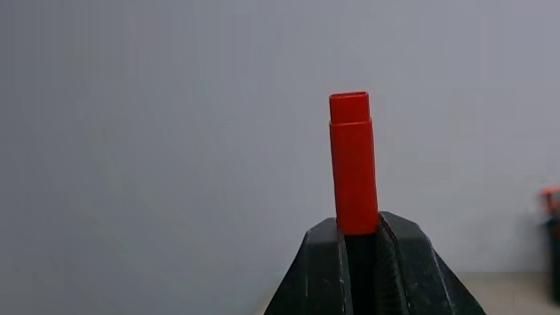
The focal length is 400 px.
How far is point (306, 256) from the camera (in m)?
0.076
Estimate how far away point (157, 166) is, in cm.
86.7
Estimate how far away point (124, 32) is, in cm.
82.0
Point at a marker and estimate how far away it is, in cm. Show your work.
Pixel: (352, 162)
Edge pixels: (348, 93), (358, 235)
Span in pixels = √((358 - 348)² + (235 - 93)²) = 142 px
Physical span ≈ 3.2 cm
Distance = focal length · physical span / span in pixels = 400 · 3.2 / 142 = 9.0 cm
